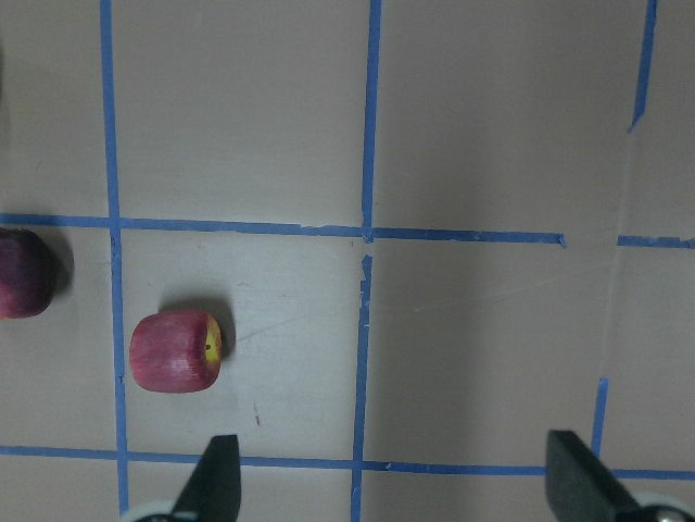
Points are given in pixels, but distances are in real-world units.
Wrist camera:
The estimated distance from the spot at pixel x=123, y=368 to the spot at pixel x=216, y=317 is 4.3 inches.
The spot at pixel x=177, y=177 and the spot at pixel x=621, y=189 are 16.3 inches apart.
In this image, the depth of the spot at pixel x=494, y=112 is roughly 18.1 inches.
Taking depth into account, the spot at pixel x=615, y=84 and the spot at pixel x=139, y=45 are 17.0 inches apart.
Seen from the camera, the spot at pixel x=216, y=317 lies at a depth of 19.5 inches.
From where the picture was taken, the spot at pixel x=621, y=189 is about 18.5 inches away.
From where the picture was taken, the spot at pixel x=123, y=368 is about 19.8 inches away.
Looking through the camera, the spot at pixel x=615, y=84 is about 17.9 inches away.
